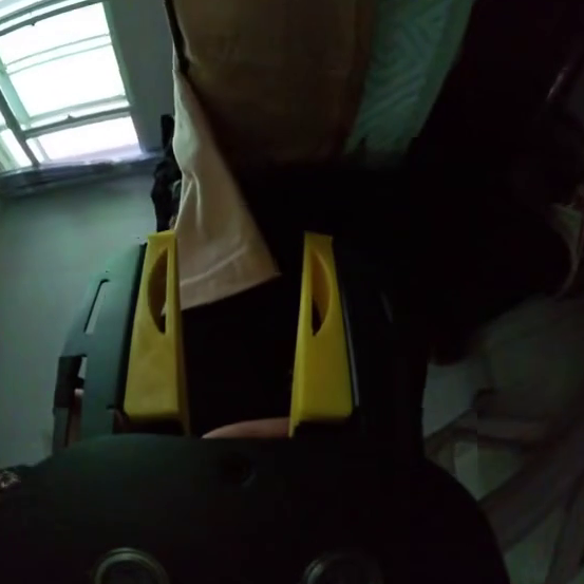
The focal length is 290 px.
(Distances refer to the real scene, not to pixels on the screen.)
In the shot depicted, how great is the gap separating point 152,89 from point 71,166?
1.304 metres

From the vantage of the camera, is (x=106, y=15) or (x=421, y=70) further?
(x=106, y=15)

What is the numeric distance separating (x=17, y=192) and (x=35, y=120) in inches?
34.25

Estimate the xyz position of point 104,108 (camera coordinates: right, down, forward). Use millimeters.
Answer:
(-1733, -1697, 2008)

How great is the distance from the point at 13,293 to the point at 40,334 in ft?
1.894

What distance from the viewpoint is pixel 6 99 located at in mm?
1400

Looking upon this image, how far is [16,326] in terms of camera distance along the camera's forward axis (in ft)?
6.262

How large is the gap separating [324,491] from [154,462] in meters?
0.031

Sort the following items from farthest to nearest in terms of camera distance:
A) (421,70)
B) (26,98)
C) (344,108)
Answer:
(26,98), (344,108), (421,70)

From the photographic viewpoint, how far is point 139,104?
1.979 m

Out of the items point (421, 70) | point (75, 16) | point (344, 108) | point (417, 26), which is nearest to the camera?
point (417, 26)

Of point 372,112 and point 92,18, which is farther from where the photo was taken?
point 92,18

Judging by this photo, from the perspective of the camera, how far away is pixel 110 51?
5.244ft

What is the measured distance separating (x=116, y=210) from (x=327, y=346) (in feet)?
10.058

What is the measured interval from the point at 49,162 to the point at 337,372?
3.769m

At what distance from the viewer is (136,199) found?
255.3cm

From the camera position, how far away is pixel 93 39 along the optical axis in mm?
1440

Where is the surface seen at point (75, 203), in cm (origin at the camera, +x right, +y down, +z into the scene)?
(-224.5, -87.5, 241.0)

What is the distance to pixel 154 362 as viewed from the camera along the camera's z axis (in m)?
0.068

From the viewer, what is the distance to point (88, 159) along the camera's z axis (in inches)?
93.79

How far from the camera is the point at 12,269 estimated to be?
2.045 meters

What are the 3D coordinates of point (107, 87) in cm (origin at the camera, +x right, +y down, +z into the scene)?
(-168.0, -188.0, 191.8)

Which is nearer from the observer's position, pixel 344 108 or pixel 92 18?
pixel 344 108
